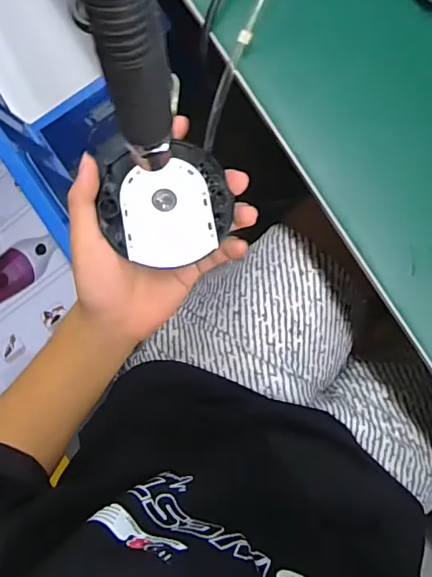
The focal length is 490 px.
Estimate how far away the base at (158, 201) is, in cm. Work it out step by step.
Edges: (96, 201), (234, 201)
True span ≈ 9.6 cm
Apparent span = 234 - 96 = 138 px
Distance from the camera = focal length × true span / apparent span = 490 × 9.6 / 138 = 34.1 cm
